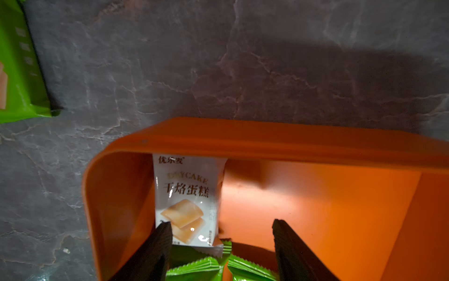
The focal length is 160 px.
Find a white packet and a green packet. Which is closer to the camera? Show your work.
White packet: pixel (187, 177), depth ≈ 10.2 cm
Green packet: pixel (245, 270), depth ≈ 12.2 cm
Depths: 10.2 < 12.2
Closer: white packet
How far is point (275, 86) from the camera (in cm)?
10.2
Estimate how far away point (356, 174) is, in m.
0.109
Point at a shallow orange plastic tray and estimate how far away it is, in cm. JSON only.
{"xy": [356, 186], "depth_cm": 11.2}
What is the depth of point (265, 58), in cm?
9.9
